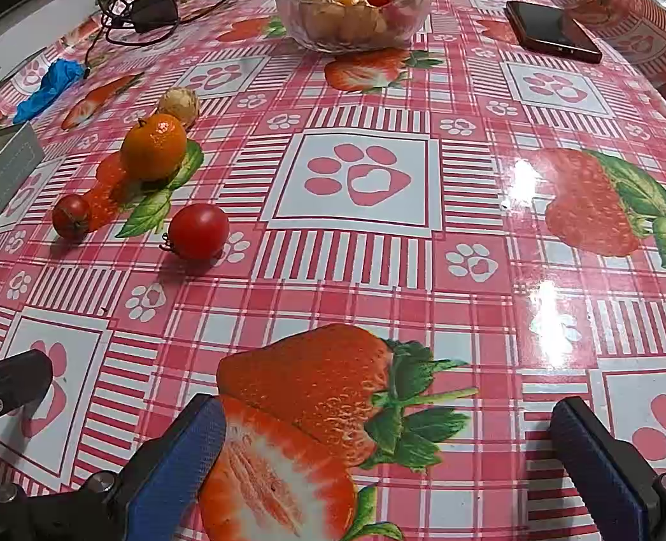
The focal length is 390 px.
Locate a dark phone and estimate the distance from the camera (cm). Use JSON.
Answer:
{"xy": [552, 30], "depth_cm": 28.2}

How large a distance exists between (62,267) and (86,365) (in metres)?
0.065

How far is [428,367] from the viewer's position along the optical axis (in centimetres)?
11.8

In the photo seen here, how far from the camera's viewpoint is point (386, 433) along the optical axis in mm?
107

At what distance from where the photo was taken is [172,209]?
17.7 centimetres

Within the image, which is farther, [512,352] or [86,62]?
[86,62]

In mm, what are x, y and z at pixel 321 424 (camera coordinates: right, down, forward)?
(-4, 46, 111)

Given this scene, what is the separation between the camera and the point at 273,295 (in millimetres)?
141

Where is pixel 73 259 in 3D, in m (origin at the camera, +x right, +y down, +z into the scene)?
(-0.132, -0.007, 0.168)

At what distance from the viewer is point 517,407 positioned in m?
0.106

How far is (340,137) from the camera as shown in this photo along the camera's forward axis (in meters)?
0.194

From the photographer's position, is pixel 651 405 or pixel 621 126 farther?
pixel 621 126

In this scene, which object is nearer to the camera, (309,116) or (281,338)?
(281,338)

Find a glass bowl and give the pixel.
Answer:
(353,11)

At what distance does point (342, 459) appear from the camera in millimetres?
104

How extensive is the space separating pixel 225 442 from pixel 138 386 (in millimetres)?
41

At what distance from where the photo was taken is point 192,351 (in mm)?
130

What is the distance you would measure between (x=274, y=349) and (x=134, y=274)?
0.253 ft

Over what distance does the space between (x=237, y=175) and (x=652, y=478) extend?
197 millimetres
